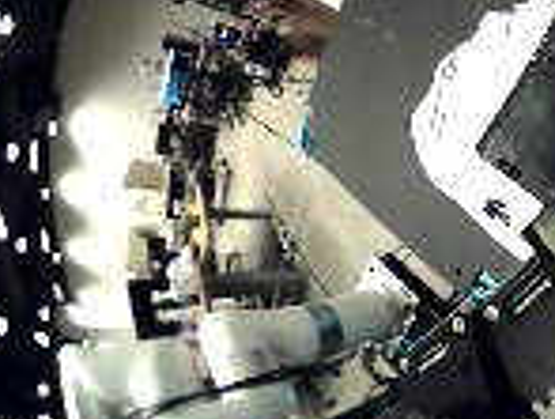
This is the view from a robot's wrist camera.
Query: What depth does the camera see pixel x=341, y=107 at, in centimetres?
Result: about 54.8 centimetres
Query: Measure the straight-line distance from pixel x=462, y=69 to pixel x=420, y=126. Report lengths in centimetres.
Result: about 10.8 centimetres
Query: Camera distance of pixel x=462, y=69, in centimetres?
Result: about 22.2 centimetres
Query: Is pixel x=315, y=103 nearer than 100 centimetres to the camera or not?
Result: yes
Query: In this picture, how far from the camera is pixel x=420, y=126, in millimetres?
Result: about 324 millimetres
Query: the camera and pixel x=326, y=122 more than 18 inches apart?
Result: yes
